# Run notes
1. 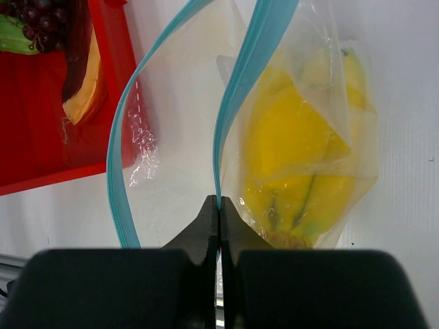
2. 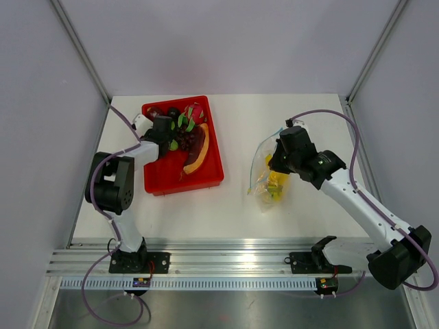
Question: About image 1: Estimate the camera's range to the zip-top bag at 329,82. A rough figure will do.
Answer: 28 cm

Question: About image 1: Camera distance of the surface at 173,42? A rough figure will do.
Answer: 35 cm

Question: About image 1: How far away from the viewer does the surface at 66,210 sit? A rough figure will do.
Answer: 46 cm

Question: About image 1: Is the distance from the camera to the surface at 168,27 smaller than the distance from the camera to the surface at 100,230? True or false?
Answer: true

